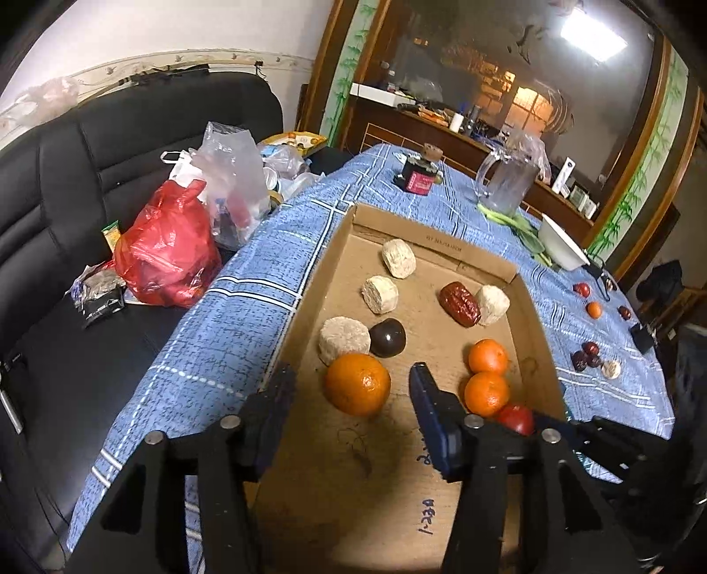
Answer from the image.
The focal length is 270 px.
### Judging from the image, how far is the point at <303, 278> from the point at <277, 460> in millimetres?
134

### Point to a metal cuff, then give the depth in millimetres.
not visible

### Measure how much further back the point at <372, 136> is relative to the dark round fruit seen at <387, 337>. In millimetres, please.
902

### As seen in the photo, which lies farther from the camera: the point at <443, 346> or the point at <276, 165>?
point at <276, 165>

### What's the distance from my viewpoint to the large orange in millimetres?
133

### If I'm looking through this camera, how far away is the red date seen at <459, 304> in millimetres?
226

